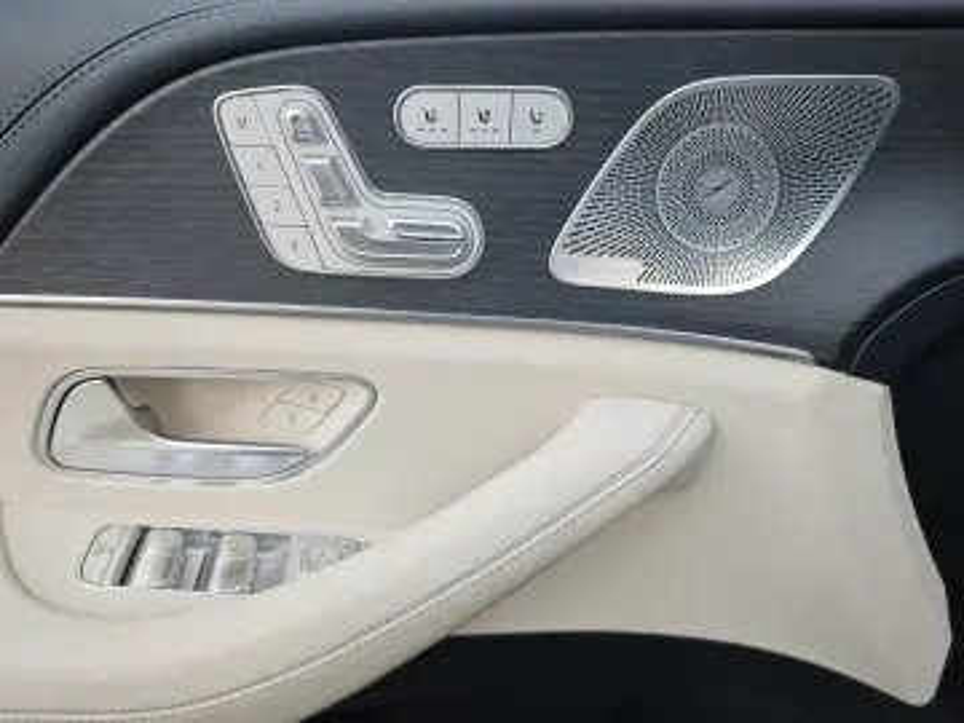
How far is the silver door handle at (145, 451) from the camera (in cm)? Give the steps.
Edges: (51, 428), (308, 456)
True size ≈ 15.8 cm
Size in the image = √((308 - 51)² + (456 - 428)²) = 259 px
Focal length ≈ 640 px
Depth = focal length × true size / size in the image = 640 × 15.8 / 259 = 39.0 cm
